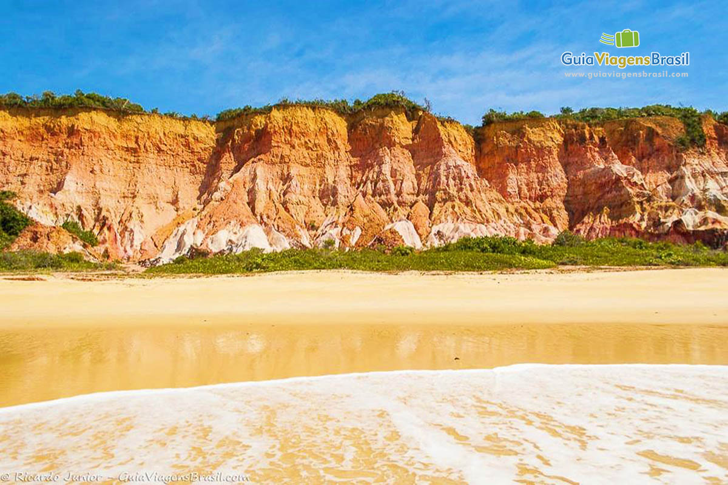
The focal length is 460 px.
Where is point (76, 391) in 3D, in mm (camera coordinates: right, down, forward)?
(-3133, 1631, 4992)

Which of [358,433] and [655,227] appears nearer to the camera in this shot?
[358,433]

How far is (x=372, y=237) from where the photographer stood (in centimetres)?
3666

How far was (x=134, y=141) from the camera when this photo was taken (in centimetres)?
4275

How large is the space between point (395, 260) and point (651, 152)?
3449cm

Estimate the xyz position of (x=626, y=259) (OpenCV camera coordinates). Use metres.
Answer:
(13.19, 0.84, 22.95)

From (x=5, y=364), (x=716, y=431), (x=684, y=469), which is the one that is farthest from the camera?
(x=5, y=364)

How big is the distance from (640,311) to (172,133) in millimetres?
43260

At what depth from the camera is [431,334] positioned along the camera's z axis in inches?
338

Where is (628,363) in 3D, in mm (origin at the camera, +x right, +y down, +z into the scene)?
(3462, 1582, 5984)

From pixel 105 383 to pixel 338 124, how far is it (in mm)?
41923

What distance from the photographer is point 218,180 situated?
42.8 metres

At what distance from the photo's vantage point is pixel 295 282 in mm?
17000

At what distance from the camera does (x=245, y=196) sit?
39344mm

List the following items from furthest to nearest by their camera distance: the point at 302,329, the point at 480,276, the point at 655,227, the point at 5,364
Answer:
the point at 655,227 → the point at 480,276 → the point at 302,329 → the point at 5,364

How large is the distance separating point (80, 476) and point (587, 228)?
43.0 meters

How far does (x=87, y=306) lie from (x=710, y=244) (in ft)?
126

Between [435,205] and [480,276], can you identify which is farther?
[435,205]

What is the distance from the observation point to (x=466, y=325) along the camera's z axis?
9.52 m

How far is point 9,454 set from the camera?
130 inches

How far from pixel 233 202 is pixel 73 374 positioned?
33252mm

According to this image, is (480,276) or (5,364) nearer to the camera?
(5,364)

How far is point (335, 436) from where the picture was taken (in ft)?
11.6
